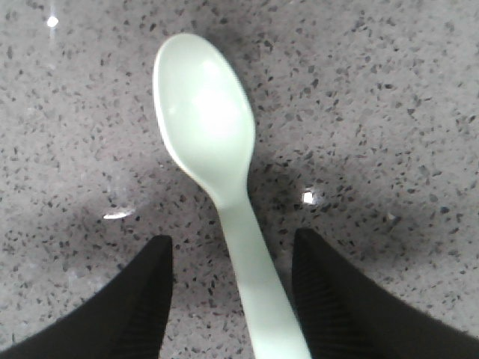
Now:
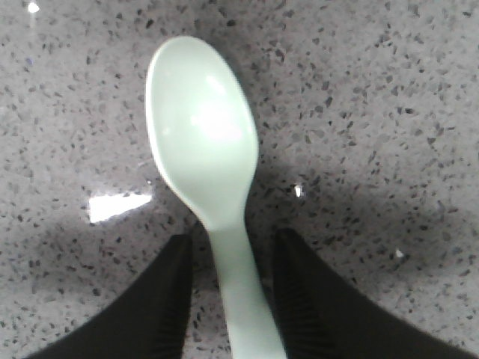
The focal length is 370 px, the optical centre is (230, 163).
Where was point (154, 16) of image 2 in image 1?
[156, 20]
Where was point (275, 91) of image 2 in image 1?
[267, 77]
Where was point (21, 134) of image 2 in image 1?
[47, 131]
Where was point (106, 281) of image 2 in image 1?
[129, 256]
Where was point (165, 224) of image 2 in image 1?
[177, 202]
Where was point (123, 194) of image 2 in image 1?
[139, 178]
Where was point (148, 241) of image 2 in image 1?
[164, 218]
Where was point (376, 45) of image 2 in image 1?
[353, 30]
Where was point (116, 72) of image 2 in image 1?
[126, 71]
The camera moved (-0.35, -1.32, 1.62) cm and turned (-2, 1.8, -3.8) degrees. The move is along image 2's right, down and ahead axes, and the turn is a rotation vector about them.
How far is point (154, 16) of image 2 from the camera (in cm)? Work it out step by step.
Same point in image 1: (156, 20)
Lens distortion: small
With the camera's turn undone = (156, 20) rotated by (2, -1.8, 3.8) degrees = (153, -1)
Shift in y = -1 - 16 = -17 px
Pixels from centre = -1 - 163 = -164 px
Depth = (focal length · move down - pixels from centre · move ahead) / shift = (370 · (-1.32) - (-164) · 1.62) / (-17) = (-488.4 - (-265.68)) / (-17) = -222.72 / (-17) = 13.1 cm
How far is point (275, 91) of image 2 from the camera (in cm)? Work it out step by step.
Same point in image 1: (267, 77)
Lens distortion: small
With the camera's turn undone = (267, 77) rotated by (2, -1.8, 3.8) degrees = (262, 66)
Shift in y = 66 - 91 = -25 px
Pixels from centre = 66 - 163 = -97 px
Depth = (focal length · move down - pixels from centre · move ahead) / shift = (370 · (-1.32) - (-97) · 1.62) / (-25) = (-488.4 - (-157.14)) / (-25) = -331.26 / (-25) = 13.3 cm
